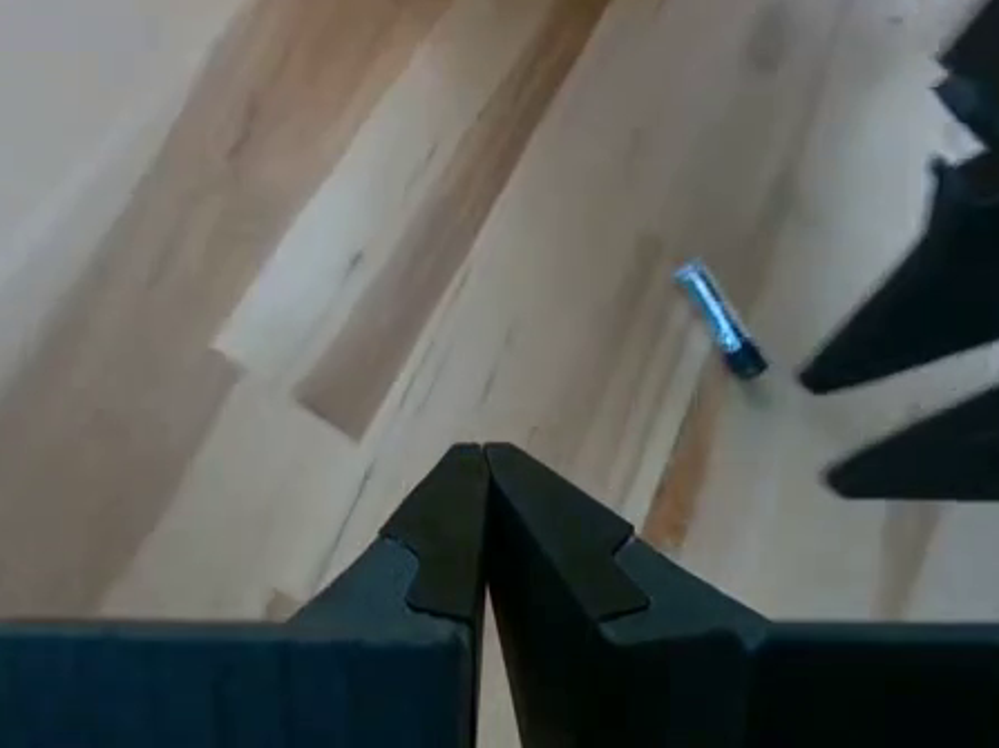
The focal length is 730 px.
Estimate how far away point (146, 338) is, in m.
0.17
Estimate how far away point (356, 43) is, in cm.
20.5
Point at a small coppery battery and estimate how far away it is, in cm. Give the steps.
Position in the image: (745, 360)
Endpoints: (683, 266), (755, 376)
Size in the image = √((755 − 683)² + (376 − 266)²) = 131 px
Physical size ≈ 4.4 cm
Distance = focal length × physical size ÷ size in the image = 730 × 4.4 ÷ 131 = 24.5 cm
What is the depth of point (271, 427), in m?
0.17
